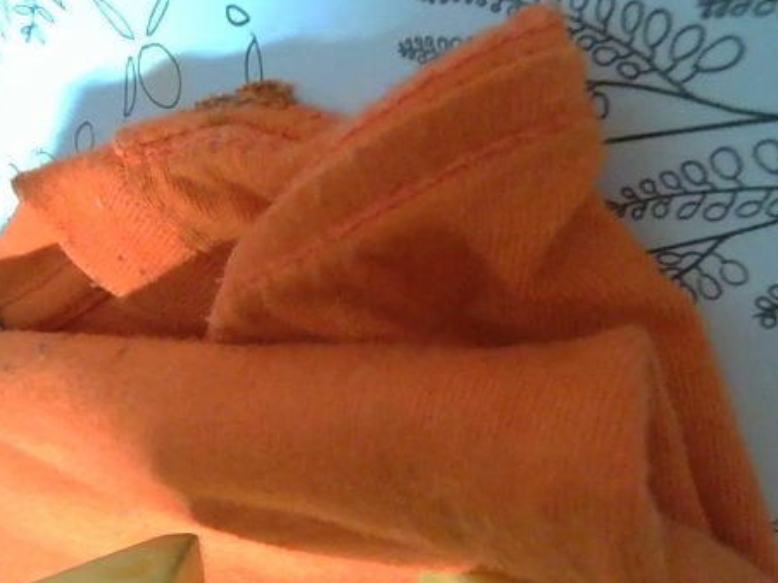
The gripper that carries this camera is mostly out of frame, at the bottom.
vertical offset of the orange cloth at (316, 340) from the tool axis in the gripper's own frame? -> up: 1.3 inches
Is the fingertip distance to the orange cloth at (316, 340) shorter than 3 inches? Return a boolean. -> true
